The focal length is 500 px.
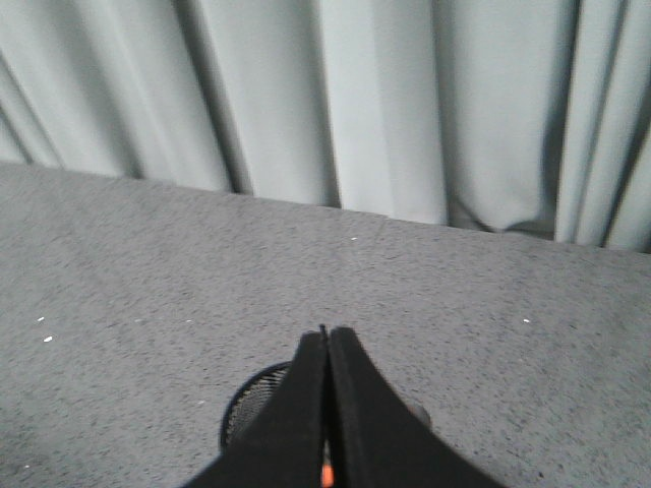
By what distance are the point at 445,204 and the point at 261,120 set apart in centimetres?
23.2

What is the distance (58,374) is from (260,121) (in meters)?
0.328

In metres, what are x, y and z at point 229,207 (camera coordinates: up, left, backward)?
(0.032, 0.126, -0.630)

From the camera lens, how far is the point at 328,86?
52.6cm

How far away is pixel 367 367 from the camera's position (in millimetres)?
92

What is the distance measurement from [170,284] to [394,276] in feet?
0.794

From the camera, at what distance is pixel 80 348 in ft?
1.612

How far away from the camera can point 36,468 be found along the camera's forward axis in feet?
1.321

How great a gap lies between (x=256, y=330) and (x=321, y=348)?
39.5cm

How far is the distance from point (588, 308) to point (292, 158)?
351mm

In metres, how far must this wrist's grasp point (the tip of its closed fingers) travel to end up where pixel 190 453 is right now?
0.337

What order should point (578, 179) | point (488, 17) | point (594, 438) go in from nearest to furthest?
point (594, 438)
point (488, 17)
point (578, 179)

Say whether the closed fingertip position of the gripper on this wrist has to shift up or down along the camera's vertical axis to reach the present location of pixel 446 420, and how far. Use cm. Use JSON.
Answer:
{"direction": "down", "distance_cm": 11.7}

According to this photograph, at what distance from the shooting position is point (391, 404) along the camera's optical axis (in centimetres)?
8.0

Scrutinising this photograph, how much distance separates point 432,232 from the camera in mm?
559

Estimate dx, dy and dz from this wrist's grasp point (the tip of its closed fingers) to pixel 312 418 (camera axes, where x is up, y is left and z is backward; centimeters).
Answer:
(0.3, 0.3, 4.1)

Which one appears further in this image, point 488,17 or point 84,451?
point 488,17

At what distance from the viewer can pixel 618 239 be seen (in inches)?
20.77

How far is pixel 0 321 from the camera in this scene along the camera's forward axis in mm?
528

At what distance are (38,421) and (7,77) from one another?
1.541ft

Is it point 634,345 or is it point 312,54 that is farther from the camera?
point 312,54

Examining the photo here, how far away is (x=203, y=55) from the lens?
1.849ft

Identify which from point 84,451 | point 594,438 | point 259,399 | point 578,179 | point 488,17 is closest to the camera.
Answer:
point 259,399

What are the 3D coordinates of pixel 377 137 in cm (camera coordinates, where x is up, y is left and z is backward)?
(10.1, -5.1, -52.5)

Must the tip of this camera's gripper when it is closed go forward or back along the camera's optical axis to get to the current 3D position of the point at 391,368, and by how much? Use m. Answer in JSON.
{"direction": "forward", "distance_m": 0.322}

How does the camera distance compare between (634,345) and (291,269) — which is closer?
(634,345)

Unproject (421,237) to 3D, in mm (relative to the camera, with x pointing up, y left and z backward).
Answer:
(-4, -103, -554)
